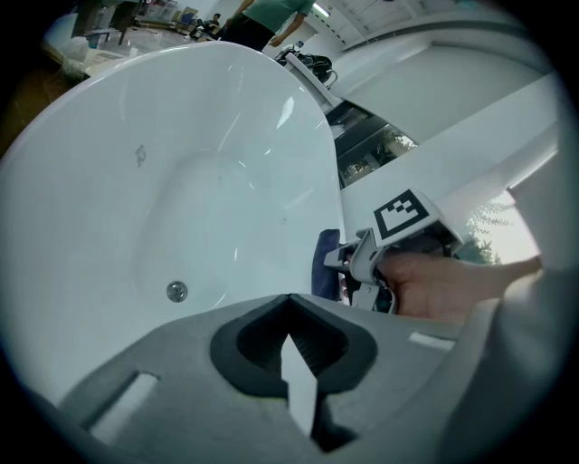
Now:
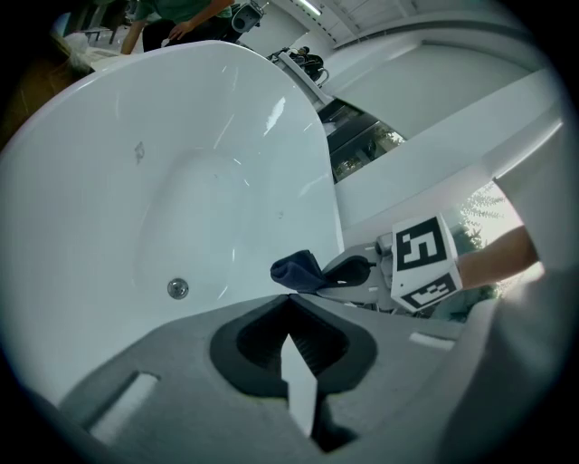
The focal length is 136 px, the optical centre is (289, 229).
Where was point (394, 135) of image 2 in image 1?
[404, 139]
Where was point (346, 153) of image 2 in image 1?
[355, 157]
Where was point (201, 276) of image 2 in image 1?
[200, 280]
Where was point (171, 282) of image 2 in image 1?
[170, 285]
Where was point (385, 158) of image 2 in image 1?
[395, 162]
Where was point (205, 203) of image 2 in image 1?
[208, 206]
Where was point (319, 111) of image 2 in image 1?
[327, 114]
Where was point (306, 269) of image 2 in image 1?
moved
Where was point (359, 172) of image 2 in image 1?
[368, 177]
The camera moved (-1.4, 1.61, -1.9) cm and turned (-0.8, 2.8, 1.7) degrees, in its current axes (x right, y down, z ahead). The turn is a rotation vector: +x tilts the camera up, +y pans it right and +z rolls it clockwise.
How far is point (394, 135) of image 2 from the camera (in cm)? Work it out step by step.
Same point in image 1: (404, 139)
Lens distortion: too large to triangulate
Depth ≈ 71.7 cm
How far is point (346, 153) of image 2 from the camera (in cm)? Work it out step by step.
Same point in image 1: (355, 157)
Lens distortion: too large to triangulate
Depth ≈ 117.1 cm
